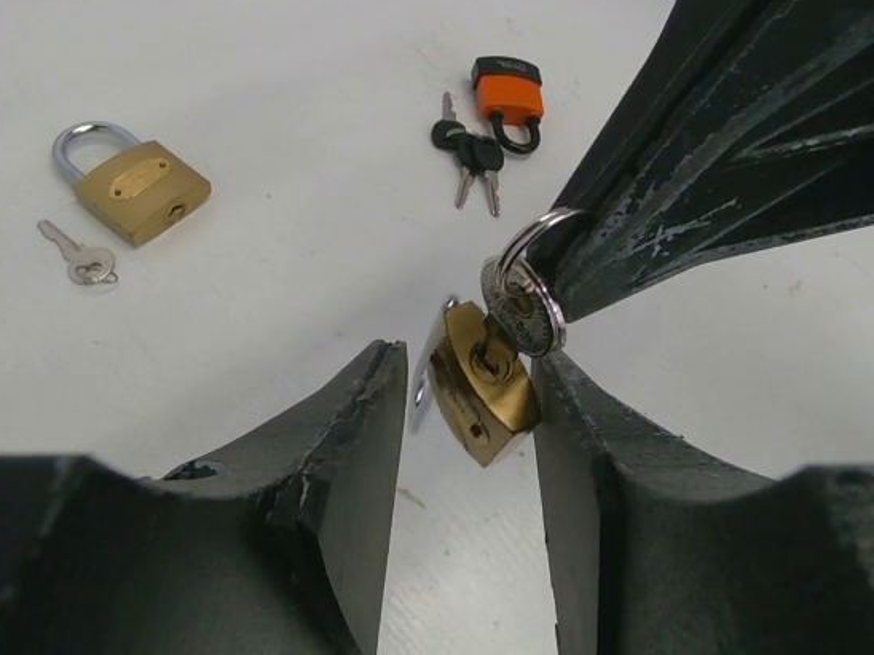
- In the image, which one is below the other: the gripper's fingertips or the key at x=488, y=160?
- the gripper's fingertips
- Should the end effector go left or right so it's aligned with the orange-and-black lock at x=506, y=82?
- right
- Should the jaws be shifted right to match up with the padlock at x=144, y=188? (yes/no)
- no
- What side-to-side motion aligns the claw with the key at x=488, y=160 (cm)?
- right: 1.1 centimetres
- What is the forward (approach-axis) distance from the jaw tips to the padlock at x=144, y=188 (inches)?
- 5.5 inches
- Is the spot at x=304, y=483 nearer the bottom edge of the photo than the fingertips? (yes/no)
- yes
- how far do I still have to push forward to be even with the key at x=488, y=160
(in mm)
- 217 millimetres
